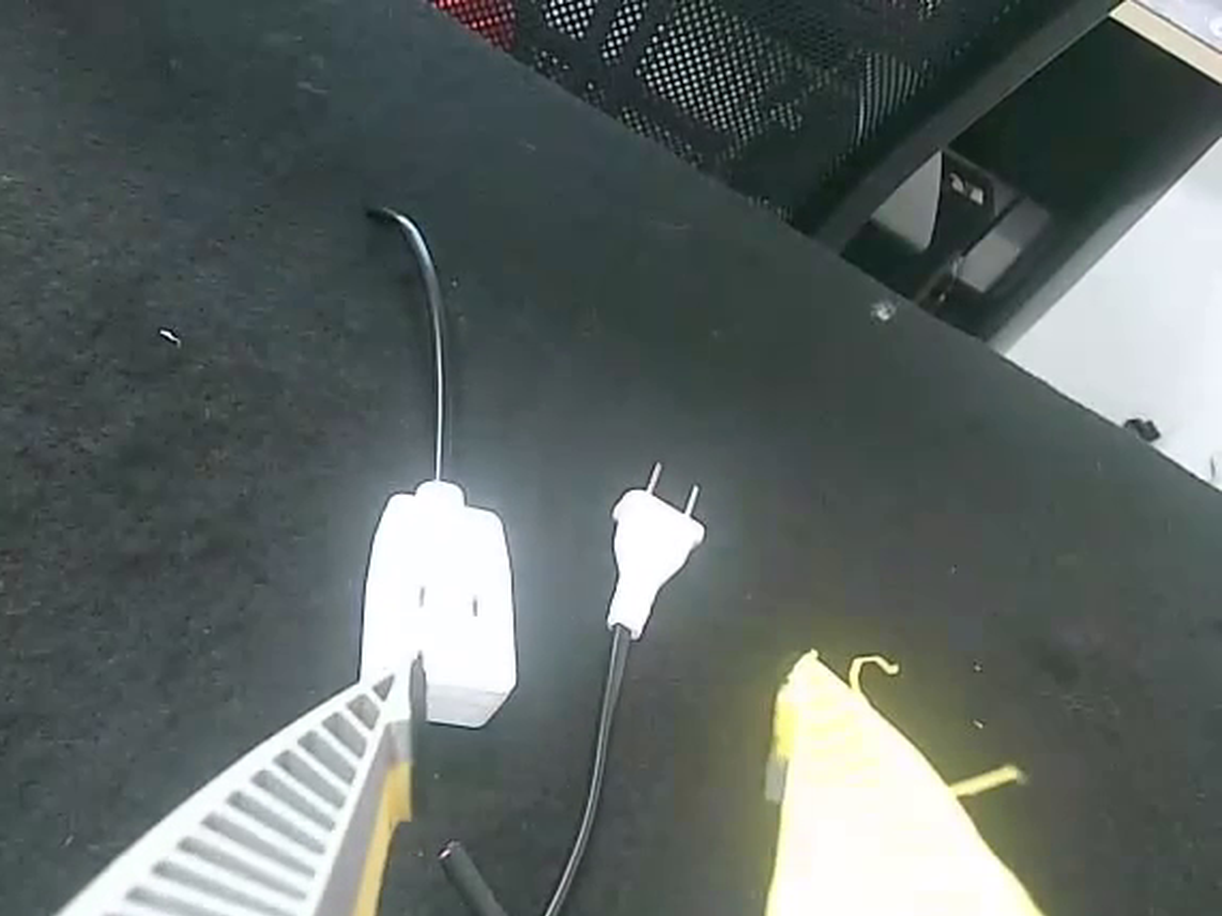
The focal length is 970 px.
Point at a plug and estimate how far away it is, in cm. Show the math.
Position in the image: (658, 536)
Opposite edges: (614, 531), (677, 572)
Apparent span = sqrt((677 - 614)**2 + (572 - 531)**2) = 75 px
True span ~ 2.0 cm
Depth = focal length * true span / apparent span = 970 * 2.0 / 75 = 25.9 cm
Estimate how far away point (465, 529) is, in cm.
22.1
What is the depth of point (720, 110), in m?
0.54
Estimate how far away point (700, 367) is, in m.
0.33
